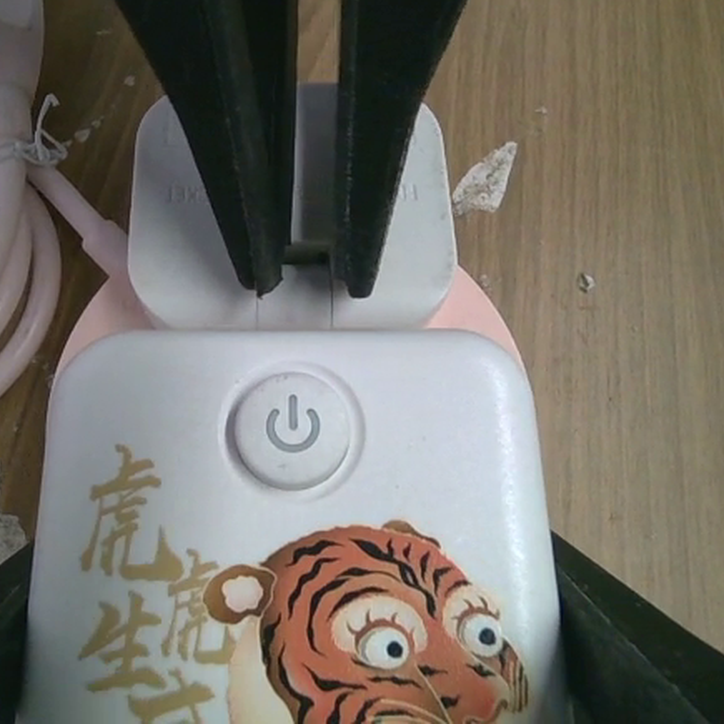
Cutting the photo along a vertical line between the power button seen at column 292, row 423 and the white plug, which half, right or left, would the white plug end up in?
left
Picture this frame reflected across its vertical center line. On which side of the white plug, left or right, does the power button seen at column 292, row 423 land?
left
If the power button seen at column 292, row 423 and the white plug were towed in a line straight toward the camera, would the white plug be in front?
no
